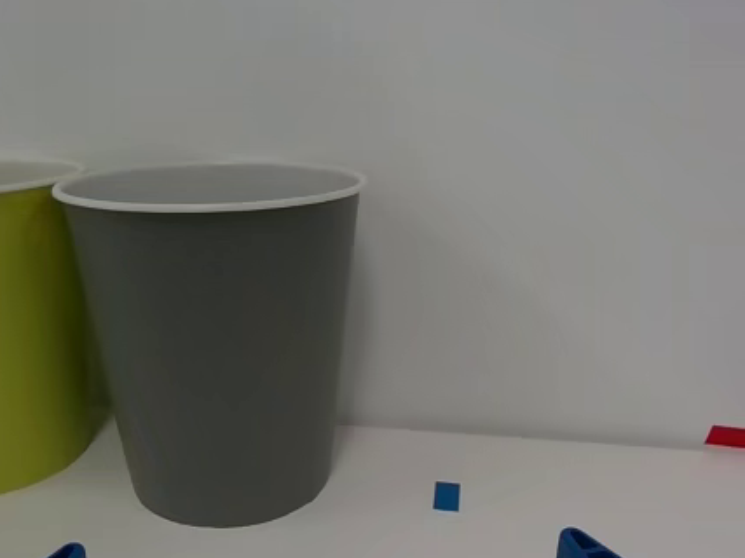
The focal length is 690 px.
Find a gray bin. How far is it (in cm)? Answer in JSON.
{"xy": [220, 328], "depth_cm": 41.5}
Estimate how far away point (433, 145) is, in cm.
53.1
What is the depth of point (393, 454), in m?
0.58
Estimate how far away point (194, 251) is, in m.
0.39
